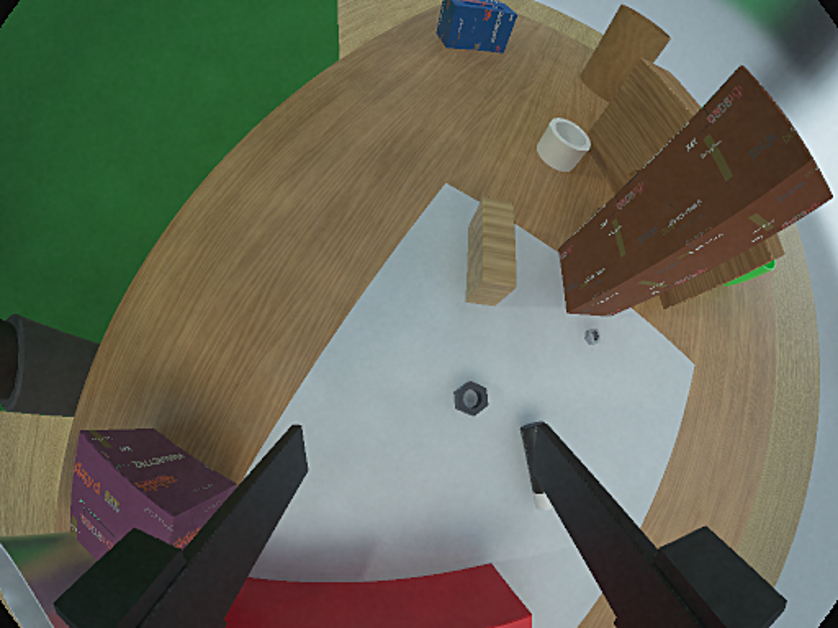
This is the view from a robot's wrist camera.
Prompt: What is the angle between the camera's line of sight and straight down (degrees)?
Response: about 17 degrees

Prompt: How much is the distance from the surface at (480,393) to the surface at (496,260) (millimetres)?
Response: about 68 millimeters

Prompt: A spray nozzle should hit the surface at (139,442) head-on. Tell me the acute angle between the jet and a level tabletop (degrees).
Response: about 0 degrees

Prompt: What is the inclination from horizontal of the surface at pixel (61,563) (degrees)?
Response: about 83 degrees

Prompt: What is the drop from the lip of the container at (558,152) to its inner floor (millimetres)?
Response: about 25 millimeters

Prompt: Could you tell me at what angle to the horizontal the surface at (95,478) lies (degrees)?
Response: about 0 degrees

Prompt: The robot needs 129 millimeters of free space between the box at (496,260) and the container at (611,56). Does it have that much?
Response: yep

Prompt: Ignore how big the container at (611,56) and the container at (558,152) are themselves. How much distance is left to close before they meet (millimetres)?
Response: about 156 millimeters

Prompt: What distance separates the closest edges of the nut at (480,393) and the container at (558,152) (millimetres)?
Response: about 184 millimeters

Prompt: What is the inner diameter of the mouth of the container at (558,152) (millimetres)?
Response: about 28 millimeters

